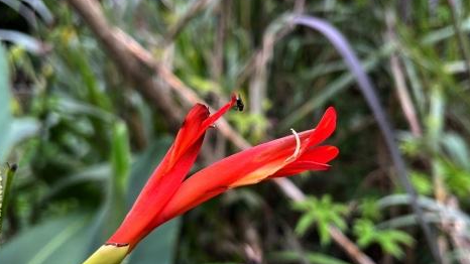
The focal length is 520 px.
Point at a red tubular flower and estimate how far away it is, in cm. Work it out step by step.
Position in the image: (219, 173)
Edges: (110, 240), (334, 127)
Apparent size = √((334 - 110)² + (240 - 127)²) = 251 px
Actual size ≈ 6.9 cm
Distance = focal length × actual size / apparent size = 520 × 6.9 / 251 = 14.3 cm
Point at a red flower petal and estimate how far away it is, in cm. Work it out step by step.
Position in the image: (253, 168)
Edges: (136, 241), (334, 126)
Apparent size = √((334 - 136)² + (241 - 126)²) = 229 px
Actual size ≈ 6.3 cm
Distance = focal length × actual size / apparent size = 520 × 6.3 / 229 = 14.3 cm
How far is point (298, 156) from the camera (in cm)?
14.1
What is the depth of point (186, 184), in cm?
14.3
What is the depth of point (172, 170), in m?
0.142
